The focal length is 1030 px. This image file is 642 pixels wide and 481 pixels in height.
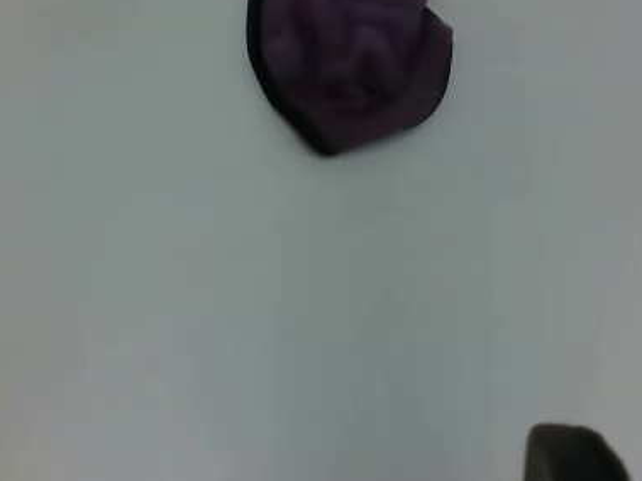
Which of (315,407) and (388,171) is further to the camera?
(388,171)

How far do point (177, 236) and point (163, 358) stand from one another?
70 millimetres

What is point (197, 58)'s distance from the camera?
1.981ft

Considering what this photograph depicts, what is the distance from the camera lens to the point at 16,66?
1.935 ft

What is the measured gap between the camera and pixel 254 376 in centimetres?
50.7

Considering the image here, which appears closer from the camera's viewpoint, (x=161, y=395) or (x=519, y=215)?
(x=161, y=395)

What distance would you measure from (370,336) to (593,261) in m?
0.129

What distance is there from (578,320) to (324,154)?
0.529 ft

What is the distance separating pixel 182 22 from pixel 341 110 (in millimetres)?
118

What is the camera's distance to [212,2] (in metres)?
0.627

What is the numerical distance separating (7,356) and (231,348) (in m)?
0.110

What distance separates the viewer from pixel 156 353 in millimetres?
509

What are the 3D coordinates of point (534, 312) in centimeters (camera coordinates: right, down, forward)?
(10.9, 3.7, 54.0)

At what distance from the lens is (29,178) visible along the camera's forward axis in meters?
0.552

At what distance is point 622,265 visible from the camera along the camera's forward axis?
1.832 feet

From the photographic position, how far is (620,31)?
25.29 inches

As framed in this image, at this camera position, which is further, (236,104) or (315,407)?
(236,104)

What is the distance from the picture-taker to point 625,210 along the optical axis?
57.6 centimetres

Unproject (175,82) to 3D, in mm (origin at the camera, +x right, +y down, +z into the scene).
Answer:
(-85, -92, 594)

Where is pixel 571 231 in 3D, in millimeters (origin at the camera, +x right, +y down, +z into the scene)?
(134, -5, 566)

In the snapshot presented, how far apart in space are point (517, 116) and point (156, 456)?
0.284m
